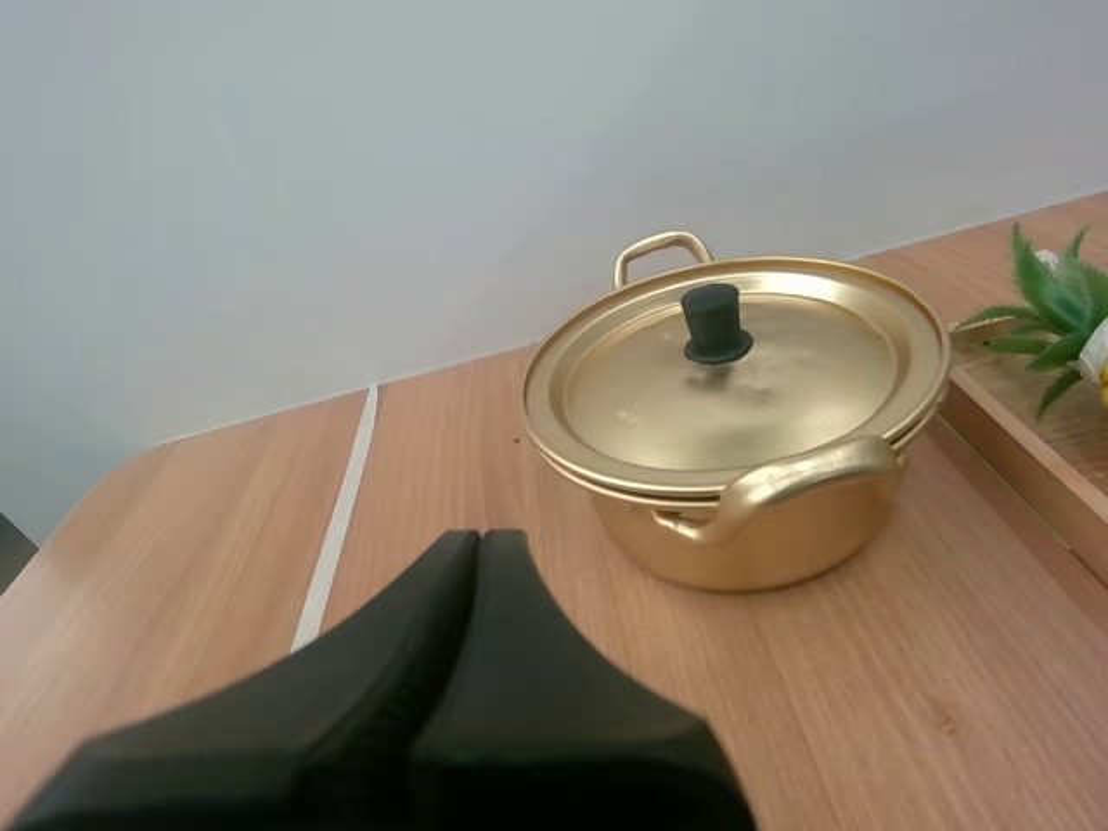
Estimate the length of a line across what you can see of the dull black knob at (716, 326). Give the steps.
True size: about 3.2 cm
Opposite edges: (714, 284), (719, 365)
Size in pixels = sqrt((719 - 714)^2 + (365 - 284)^2) = 81 px
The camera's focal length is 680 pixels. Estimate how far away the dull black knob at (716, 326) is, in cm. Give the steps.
Depth = focal length * true size / size in pixels = 680 * 3.2 / 81 = 26.9 cm
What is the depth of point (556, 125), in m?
0.41
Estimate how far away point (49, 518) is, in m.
0.54
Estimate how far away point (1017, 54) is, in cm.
41.0
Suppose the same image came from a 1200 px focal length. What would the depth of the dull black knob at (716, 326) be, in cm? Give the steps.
Depth = focal length * true size / size in pixels = 1200 * 3.2 / 81 = 47.4 cm
